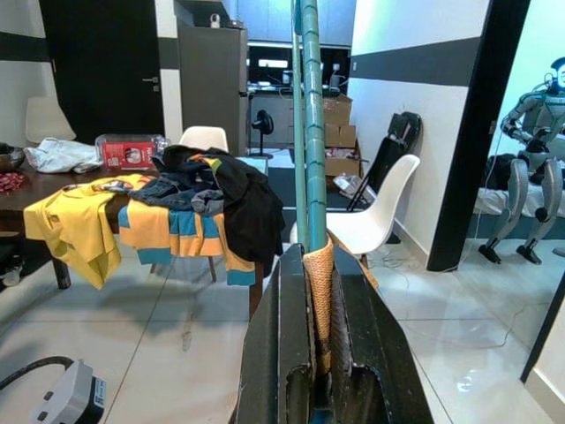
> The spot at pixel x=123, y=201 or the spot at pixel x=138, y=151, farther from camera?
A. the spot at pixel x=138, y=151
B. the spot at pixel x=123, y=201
A. the spot at pixel x=138, y=151
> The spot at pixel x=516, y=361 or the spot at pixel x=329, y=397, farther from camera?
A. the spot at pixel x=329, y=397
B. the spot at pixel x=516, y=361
B. the spot at pixel x=516, y=361
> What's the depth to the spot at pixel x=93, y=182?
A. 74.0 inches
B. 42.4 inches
B. 42.4 inches
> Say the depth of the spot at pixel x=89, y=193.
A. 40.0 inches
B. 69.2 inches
A. 40.0 inches
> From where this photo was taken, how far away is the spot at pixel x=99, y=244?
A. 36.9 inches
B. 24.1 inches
A. 36.9 inches
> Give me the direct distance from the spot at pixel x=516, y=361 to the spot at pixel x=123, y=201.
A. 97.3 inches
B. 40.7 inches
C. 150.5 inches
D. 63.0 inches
D. 63.0 inches
